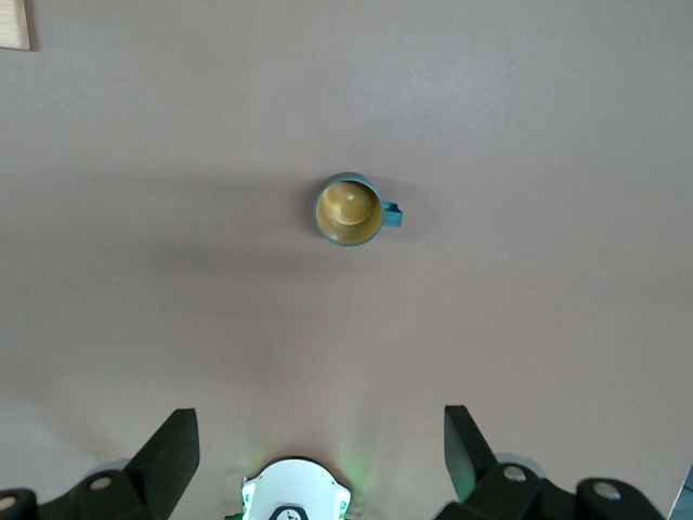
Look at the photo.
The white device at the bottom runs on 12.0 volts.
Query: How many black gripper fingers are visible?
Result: two
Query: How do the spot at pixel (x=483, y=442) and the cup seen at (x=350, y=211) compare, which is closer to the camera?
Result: Of the spot at pixel (x=483, y=442) and the cup seen at (x=350, y=211), the lower depth value goes to the spot at pixel (x=483, y=442).
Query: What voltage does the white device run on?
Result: 12.0 volts
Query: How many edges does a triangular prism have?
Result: nine
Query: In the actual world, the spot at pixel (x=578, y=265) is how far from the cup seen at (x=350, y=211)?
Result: Between the spot at pixel (x=578, y=265) and the cup seen at (x=350, y=211), the distance is 0.340 m.
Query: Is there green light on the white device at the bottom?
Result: yes
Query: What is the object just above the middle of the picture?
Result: a mug
